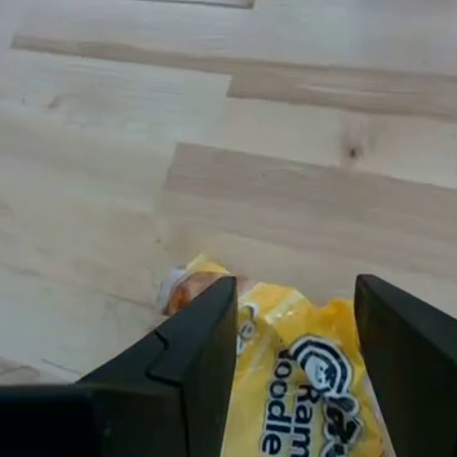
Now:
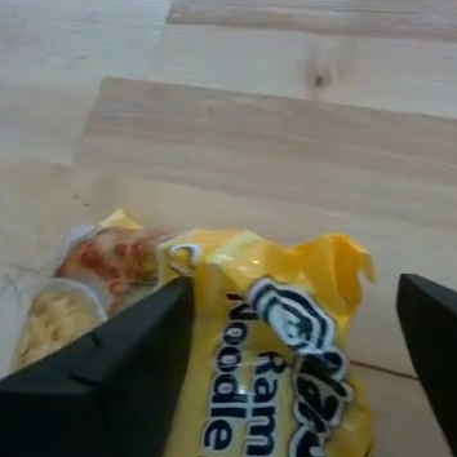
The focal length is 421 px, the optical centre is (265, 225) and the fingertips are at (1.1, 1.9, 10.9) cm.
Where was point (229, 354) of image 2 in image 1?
[278, 385]
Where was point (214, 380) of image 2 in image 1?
[268, 403]
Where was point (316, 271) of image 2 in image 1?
[344, 328]
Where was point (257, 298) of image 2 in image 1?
[298, 352]
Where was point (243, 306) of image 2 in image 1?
[288, 350]
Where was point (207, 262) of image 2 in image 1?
[264, 320]
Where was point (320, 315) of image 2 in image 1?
[343, 362]
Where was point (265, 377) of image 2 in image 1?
[304, 405]
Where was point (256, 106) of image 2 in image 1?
[301, 173]
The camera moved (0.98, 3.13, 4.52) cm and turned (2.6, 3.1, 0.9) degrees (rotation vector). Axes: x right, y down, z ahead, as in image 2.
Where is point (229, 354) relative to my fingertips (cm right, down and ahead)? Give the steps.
In image 1: (278, 385)
Lens distortion: small
Without the rotation = (278, 385) rotated by (-2.6, -3.1, -0.9) degrees = (258, 407)
Shift in y = 407 − 354 = 53 px
Pixels from centre = 407 − 225 = 182 px
Depth = (focal length × move down − pixels from centre × move ahead) ÷ shift = (421 × 3.13 − 182 × 4.52) ÷ 53 = (1317.73 − 822.64) ÷ 53 = 495.09 ÷ 53 = 9.3 cm
Right of the camera = (x − centre x) × depth ÷ focal length = (229 − 265) × 9.3 ÷ 421 = -0.8 cm
Down from the camera = (y − centre y) × depth ÷ focal length = (354 − 225) × 9.3 ÷ 421 = 2.8 cm
Offset = (right, down, depth) − fingertips = (-0.8, 2.8, 9.3) − (1.1, 1.9, 10.9) = (-1.9, 0.9, -1.6) cm
Would closing now pinch that exact spot? yes
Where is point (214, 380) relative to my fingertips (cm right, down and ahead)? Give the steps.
In image 1: (268, 403)
Lens distortion: small
Without the rotation = (268, 403) rotated by (-2.6, -3.1, -0.9) degrees = (248, 426)
Shift in y = 426 − 380 = 46 px
Pixels from centre = 426 − 225 = 201 px
Depth = (focal length × move down − pixels from centre × move ahead) ÷ shift = (421 × 3.13 − 201 × 4.52) ÷ 46 = (1317.73 − 908.52) ÷ 46 = 409.21 ÷ 46 = 8.9 cm
Right of the camera = (x − centre x) × depth ÷ focal length = (214 − 265) × 8.9 ÷ 421 = -1.1 cm
Down from the camera = (y − centre y) × depth ÷ focal length = (380 − 225) × 8.9 ÷ 421 = 3.3 cm
Offset = (right, down, depth) − fingertips = (-1.1, 3.3, 8.9) − (1.1, 1.9, 10.9) = (-2.2, 1.4, -2.0) cm
Would closing now pinch that exact spot? maybe
